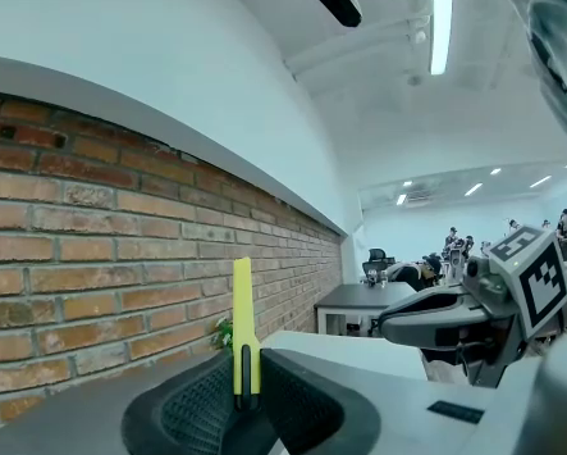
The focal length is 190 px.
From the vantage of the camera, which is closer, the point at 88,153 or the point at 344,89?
the point at 88,153

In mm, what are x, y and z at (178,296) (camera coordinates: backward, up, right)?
(-458, -188, -286)

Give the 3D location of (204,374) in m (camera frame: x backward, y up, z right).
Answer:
(-0.069, -0.068, -0.034)

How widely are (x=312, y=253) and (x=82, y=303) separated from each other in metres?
1.58

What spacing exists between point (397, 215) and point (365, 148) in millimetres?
2712

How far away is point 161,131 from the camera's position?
419 millimetres

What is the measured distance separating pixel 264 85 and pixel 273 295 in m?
1.14

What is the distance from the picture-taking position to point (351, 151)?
326.3cm

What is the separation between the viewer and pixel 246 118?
70.5 centimetres

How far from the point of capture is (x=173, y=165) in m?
0.53

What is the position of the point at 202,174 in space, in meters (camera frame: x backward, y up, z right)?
(-0.640, 0.192, -0.277)

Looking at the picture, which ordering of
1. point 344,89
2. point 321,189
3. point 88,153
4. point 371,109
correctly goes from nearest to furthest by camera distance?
point 88,153, point 321,189, point 344,89, point 371,109

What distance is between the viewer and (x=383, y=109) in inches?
117.22

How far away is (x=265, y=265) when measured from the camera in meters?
0.92

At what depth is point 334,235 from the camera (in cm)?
274.6

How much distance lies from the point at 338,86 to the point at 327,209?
202.8 cm

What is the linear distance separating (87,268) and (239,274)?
39.5 cm

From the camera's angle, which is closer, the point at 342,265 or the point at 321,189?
the point at 321,189

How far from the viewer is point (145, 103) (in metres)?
0.32

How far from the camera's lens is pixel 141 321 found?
0.34 m

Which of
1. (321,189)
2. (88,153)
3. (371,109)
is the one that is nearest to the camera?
(88,153)

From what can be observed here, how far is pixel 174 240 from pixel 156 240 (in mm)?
58

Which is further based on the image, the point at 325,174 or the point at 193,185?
the point at 325,174
